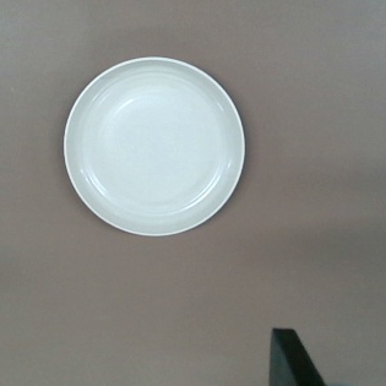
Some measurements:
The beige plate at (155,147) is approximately 0.200m in width.
